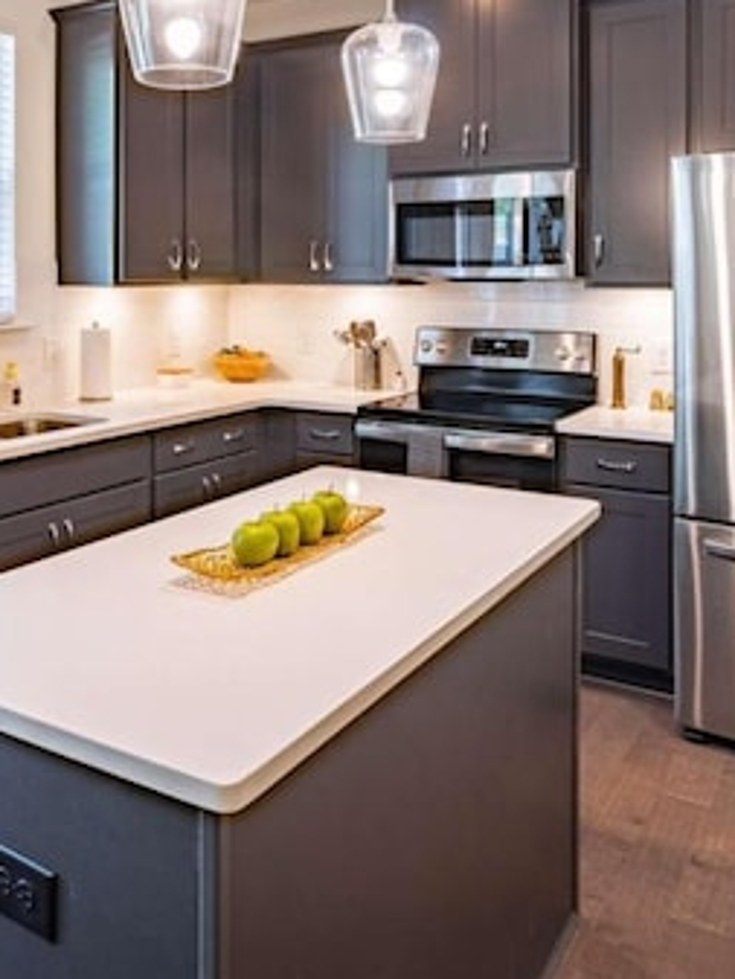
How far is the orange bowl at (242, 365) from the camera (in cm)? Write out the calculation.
Edge pixels: (214, 368), (271, 365)
Actual size ≈ 27.3 cm
Size in the image = √((271 − 214)² + (368 − 365)²) = 57 px
Focal length ≈ 1050 px
Distance = focal length × actual size / size in the image = 1050 × 27.3 / 57 = 502.9 cm
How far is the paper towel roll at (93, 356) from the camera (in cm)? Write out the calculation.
Edge pixels: (94, 320), (95, 402)
Actual size ≈ 33.5 cm
Size in the image = √((95 − 94)² + (402 − 320)²) = 82 px
Distance = focal length × actual size / size in the image = 1050 × 33.5 / 82 = 429.0 cm
